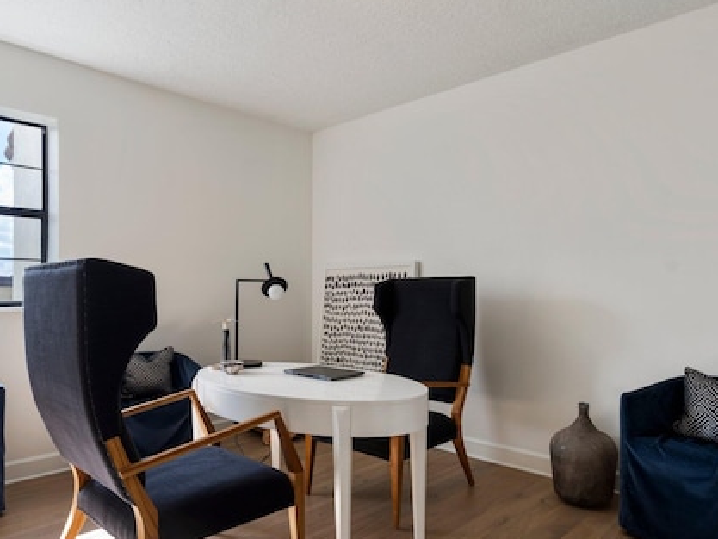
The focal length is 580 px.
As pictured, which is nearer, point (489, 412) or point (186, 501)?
point (186, 501)

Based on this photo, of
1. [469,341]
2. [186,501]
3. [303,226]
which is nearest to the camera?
[186,501]

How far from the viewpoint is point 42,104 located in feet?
11.9

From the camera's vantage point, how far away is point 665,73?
121 inches

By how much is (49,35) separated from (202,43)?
0.83 metres

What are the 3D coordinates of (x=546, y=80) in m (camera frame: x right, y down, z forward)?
(1.15, -1.15, 3.55)

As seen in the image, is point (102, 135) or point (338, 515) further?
point (102, 135)

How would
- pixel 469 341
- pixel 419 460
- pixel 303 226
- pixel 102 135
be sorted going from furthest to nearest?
pixel 303 226, pixel 102 135, pixel 469 341, pixel 419 460

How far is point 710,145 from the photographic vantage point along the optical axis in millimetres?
2897

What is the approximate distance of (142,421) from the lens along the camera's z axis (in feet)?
11.0

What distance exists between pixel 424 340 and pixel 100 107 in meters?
2.56

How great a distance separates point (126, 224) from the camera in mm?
3943

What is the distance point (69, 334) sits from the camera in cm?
179

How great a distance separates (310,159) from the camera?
5160 millimetres

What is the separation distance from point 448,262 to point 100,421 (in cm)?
271

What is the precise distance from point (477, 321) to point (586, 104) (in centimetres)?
148

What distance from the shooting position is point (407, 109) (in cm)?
435

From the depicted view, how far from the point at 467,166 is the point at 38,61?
2725 mm

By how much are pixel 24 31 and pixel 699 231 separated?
378 centimetres

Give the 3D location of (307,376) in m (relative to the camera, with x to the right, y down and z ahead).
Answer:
(-0.24, 0.51, 2.70)

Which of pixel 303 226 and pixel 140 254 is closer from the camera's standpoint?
pixel 140 254

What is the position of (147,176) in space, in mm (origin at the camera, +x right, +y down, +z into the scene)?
(-1446, -630, 4063)

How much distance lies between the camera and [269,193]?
15.8 feet
